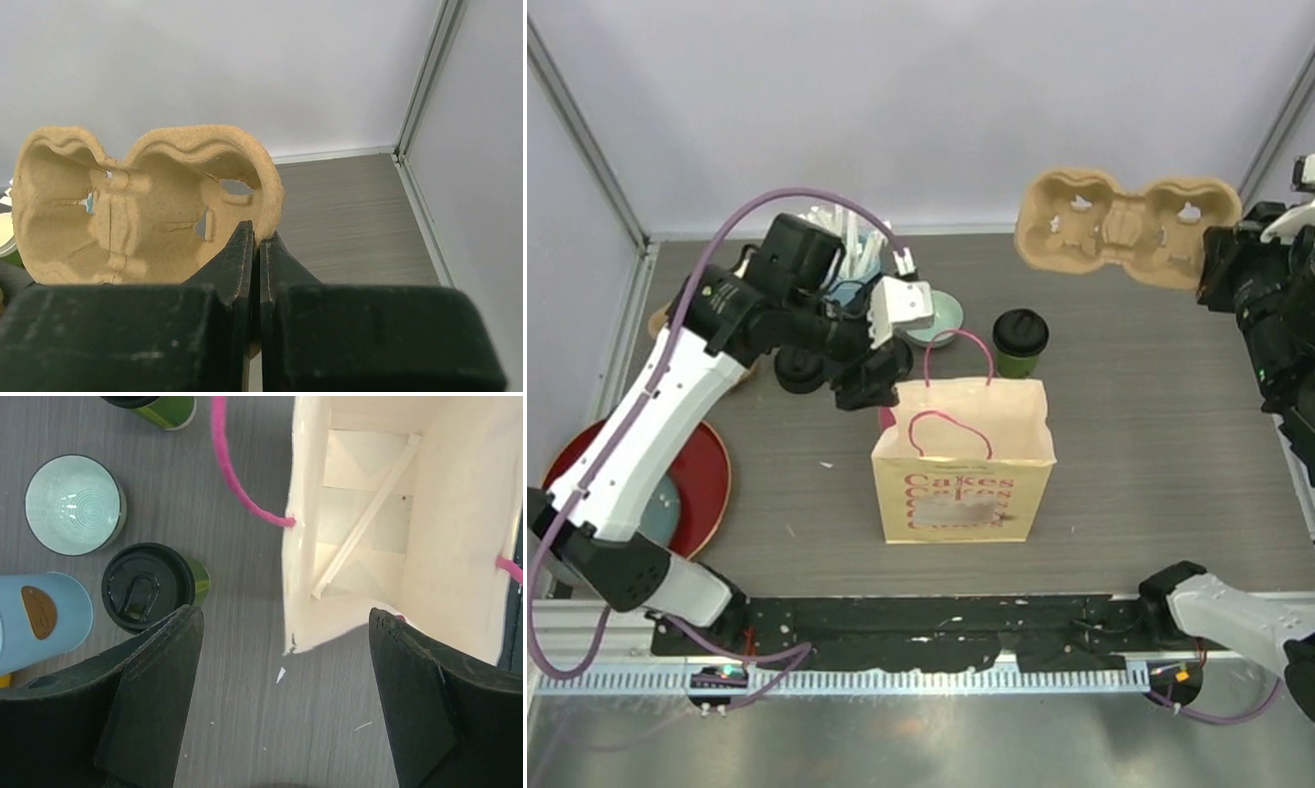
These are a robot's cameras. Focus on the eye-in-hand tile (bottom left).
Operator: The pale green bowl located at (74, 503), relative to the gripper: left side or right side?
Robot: left
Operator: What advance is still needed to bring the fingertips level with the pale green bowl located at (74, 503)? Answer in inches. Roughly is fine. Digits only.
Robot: 10
